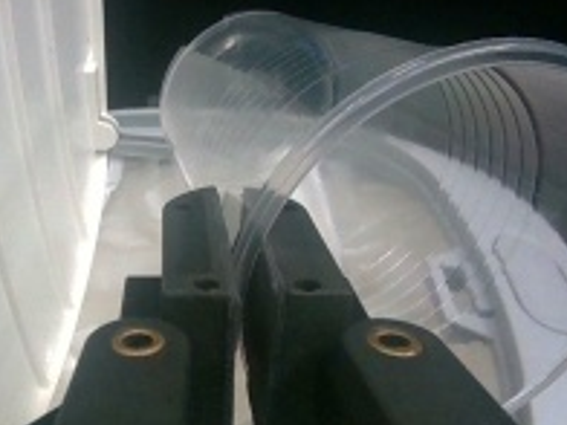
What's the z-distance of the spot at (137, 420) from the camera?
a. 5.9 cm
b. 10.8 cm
a.
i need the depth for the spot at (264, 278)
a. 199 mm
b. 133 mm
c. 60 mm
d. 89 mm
d.
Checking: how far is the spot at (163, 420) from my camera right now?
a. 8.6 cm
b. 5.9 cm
b.
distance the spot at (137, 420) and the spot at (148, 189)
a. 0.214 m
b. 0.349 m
a.
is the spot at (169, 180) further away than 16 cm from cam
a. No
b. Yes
b.
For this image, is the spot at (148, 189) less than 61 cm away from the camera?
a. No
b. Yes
b.
